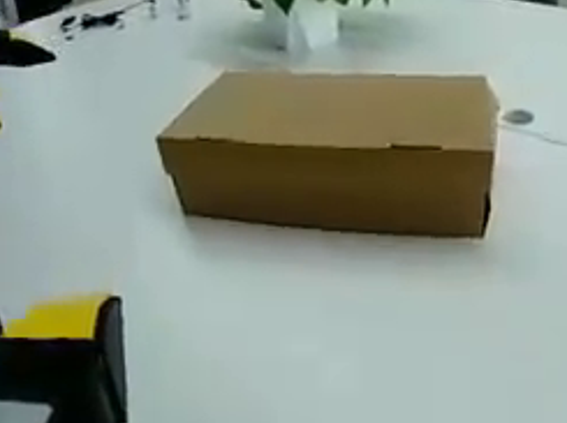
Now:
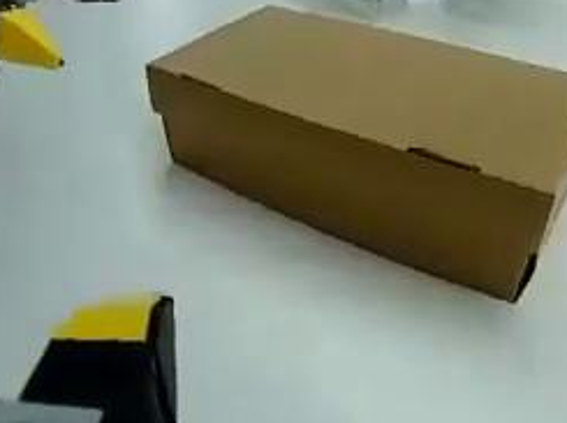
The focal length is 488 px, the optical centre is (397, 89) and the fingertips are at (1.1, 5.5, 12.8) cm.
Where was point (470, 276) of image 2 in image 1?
[443, 227]
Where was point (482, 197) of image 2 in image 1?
[445, 167]
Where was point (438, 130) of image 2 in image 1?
[396, 131]
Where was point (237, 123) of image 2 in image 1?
[245, 165]
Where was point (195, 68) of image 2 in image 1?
[203, 132]
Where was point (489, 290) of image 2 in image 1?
[459, 233]
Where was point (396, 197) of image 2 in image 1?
[382, 184]
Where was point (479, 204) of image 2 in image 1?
[443, 172]
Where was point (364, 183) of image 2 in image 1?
[357, 181]
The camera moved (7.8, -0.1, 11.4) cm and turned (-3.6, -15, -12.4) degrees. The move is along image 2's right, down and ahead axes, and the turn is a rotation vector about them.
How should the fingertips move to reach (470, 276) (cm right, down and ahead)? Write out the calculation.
In image 1: (443, 227)
Lens distortion: significant, but it mostly cancels in the depth
With the camera's turn undone = (443, 227) rotated by (3.6, 15, 12.4) degrees = (546, 222)
Parallax in x = 546 - 470 = 76 px
Pixels from centre = 546 - 397 = 149 px
Depth = (focal length × move right - pixels from centre × move ahead) / parallax = (488 × 7.8 - 149 × 11.4) / 76 = (3806.4 - 1698.6) / 76 = 2107.8 / 76 = 27.7 cm
Right of the camera ≈ 4.5 cm
Down from the camera ≈ 11.3 cm
Offset = (right, down, depth) - fingertips = (4.5, 11.3, 27.7) - (1.1, 5.5, 12.8) = (3.4, 5.8, 14.9) cm
If I closed now, would that point be between the fingertips? no
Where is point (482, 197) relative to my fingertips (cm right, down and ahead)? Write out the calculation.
In image 1: (445, 167)
Lens distortion: small
With the camera's turn undone = (445, 167) rotated by (3.6, 15, 12.4) degrees = (562, 163)
Parallax in x = 562 - 482 = 80 px
Pixels from centre = 562 - 397 = 165 px
Depth = (focal length × move right - pixels from centre × move ahead) / parallax = (488 × 7.8 - 165 × 11.4) / 80 = (3806.4 - 1881) / 80 = 1925.4 / 80 = 24.1 cm
Right of the camera ≈ 4.3 cm
Down from the camera ≈ 5.5 cm
Offset = (right, down, depth) - fingertips = (4.3, 5.5, 24.1) - (1.1, 5.5, 12.8) = (3.2, 0.0, 11.3) cm
If I closed now, would that point be between the fingertips? no
